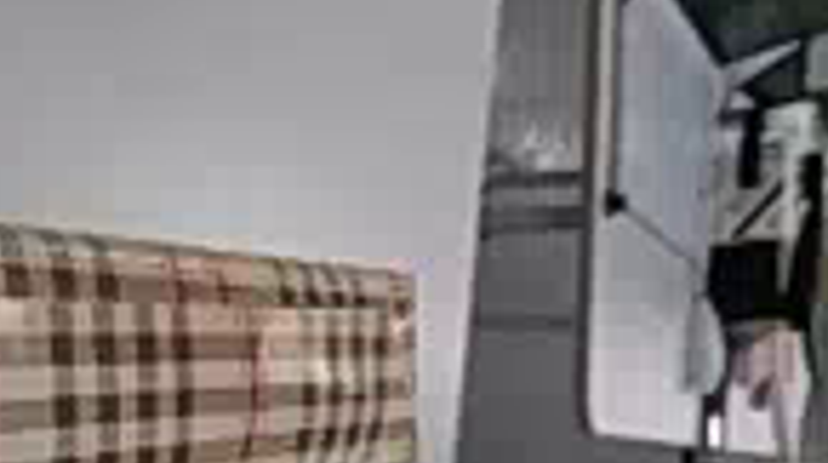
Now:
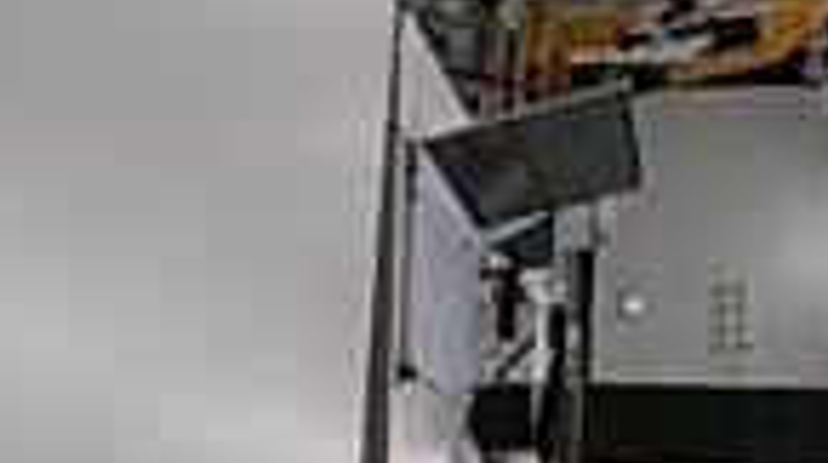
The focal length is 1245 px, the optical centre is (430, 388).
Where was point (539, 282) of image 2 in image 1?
[787, 123]
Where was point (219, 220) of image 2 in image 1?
out of view
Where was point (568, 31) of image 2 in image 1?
out of view
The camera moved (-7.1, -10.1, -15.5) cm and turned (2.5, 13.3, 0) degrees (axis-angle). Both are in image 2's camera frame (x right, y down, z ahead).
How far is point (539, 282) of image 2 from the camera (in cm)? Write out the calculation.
In image 1: (787, 123)
Lens distortion: small
With the camera's turn undone = (787, 123) rotated by (-2.5, -13.3, 0) degrees = (487, 188)
Shift in y = 188 - 282 = -94 px
Pixels from centre = 188 - 388 = -200 px
Depth = (focal length · move down - pixels from centre · move ahead) / shift = (1245 · (-10.1) - (-200) · (-15.5)) / (-94) = (-12574.5 - 3100) / (-94) = -15674.5 / (-94) = 166.8 cm
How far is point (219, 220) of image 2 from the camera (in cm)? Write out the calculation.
In image 1: out of view, so can't triangulate
Estimated depth ≈ 50.0 cm
